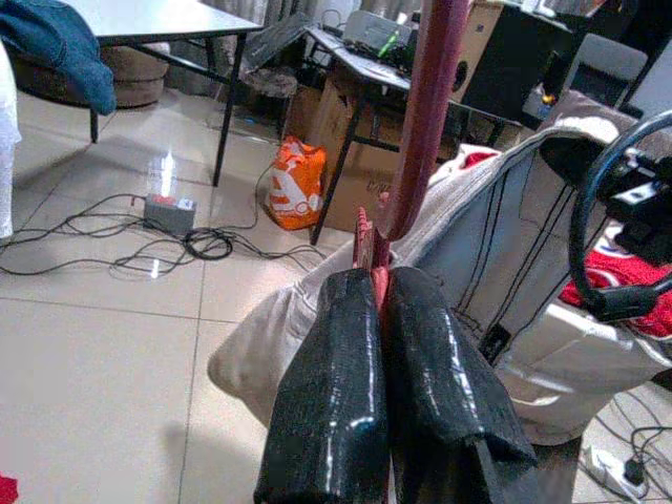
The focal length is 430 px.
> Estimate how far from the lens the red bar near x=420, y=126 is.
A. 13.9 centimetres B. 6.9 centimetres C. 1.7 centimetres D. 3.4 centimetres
B
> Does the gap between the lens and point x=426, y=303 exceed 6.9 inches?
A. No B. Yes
A
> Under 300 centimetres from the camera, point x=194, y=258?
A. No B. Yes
B
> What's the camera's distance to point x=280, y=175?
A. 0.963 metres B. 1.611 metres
B
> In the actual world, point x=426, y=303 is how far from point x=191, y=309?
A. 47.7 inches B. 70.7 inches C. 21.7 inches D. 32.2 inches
A
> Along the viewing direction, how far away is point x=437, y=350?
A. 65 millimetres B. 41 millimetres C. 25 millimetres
A
